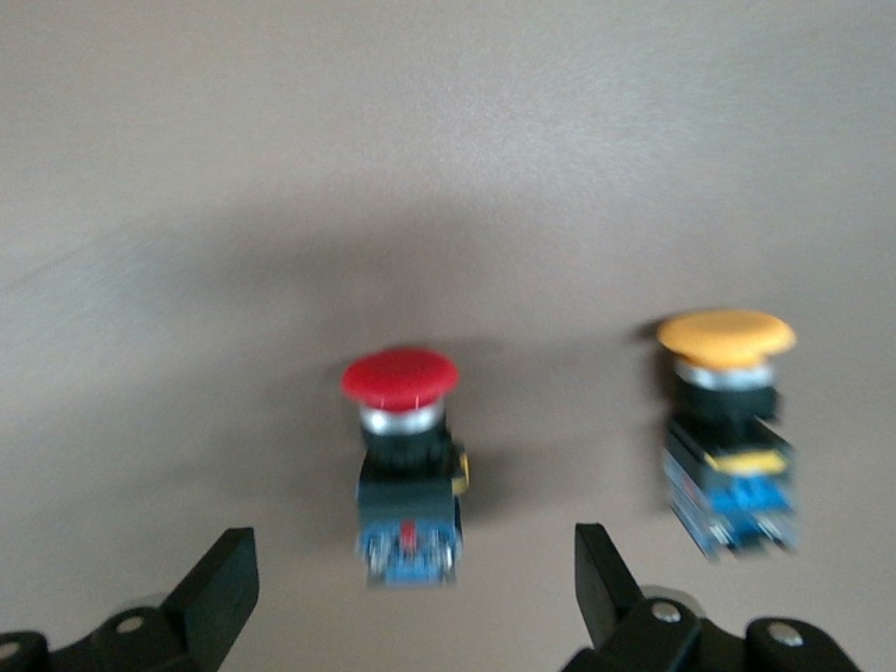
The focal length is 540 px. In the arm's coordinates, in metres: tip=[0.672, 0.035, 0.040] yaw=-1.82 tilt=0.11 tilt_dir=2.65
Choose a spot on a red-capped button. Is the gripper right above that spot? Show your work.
Red-capped button: pixel (402, 469)
Going straight down, the gripper lands at: (420, 500)
Gap right in the image ≈ -0.007 m
Gap up in the image ≈ 0.010 m
Image right, in the arm's axes = (cos(yaw), sin(yaw)) = (cos(-1.82), sin(-1.82)) = (-0.247, -0.969)
Image up, in the arm's axes = (-sin(yaw), cos(yaw)) = (0.969, -0.247)
Move = gap right * image right + gap up * image up = -0.007 * (-0.247, -0.969) + 0.010 * (0.969, -0.247) = (0.011, 0.004) m
Goal = tip + move = (0.672, 0.035) + (0.011, 0.004) = (0.683, 0.039) m
Distance to move = sqrt(0.011^2 + 0.004^2) = 0.012 m
Lined up (within 0.02 m)? 0.012 < 0.02, so yes
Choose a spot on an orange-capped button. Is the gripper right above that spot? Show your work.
Orange-capped button: pixel (728, 420)
Going straight down, the gripper lands at: (420, 500)
Gap right in the image ≈ 0.101 m
Gap up in the image ≈ 0.028 m
Image right, in the arm's axes = (cos(yaw), sin(yaw)) = (cos(-1.82), sin(-1.82)) = (-0.247, -0.969)
Image up, in the arm's axes = (-sin(yaw), cos(yaw)) = (0.969, -0.247)
Move = gap right * image right + gap up * image up = 0.101 * (-0.247, -0.969) + 0.028 * (0.969, -0.247) = (0.002, -0.105) m
Goal = tip + move = (0.672, 0.035) + (0.002, -0.105) = (0.674, -0.070) m
Distance to move = sqrt(0.002^2 + (-0.105)^2) = 0.105 m
Lined up (within 0.02 m)? 0.105 >= 0.02, so no
